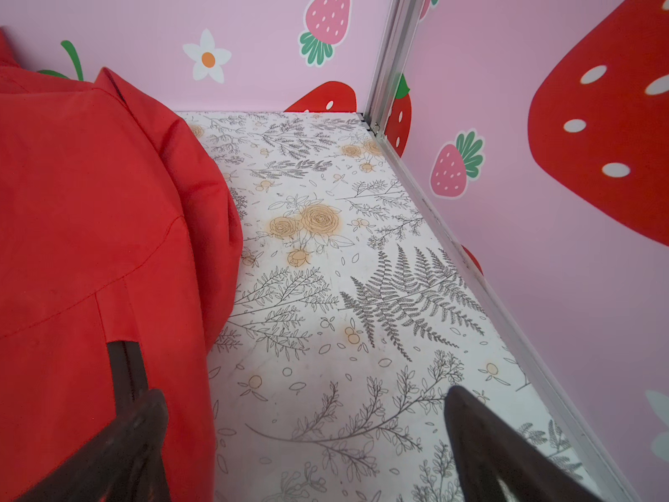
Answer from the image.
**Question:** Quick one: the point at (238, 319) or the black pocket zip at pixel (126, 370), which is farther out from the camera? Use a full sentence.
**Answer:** Given the black pocket zip at pixel (126, 370) and the point at (238, 319), the farther one from the lens is the point at (238, 319).

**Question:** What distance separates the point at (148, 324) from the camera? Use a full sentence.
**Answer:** From where the picture was taken, the point at (148, 324) is about 160 mm away.

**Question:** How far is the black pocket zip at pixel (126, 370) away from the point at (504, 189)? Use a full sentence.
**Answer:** Going straight from the black pocket zip at pixel (126, 370) to the point at (504, 189) covers 358 mm.

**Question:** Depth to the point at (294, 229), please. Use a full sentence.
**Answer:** The point at (294, 229) appears at a camera distance of 285 mm.

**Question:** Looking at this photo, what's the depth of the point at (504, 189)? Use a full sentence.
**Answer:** From the viewpoint of this photo, the point at (504, 189) is 314 mm away.

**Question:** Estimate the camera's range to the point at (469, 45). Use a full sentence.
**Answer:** Along the camera's viewing axis, the point at (469, 45) is 347 mm out.

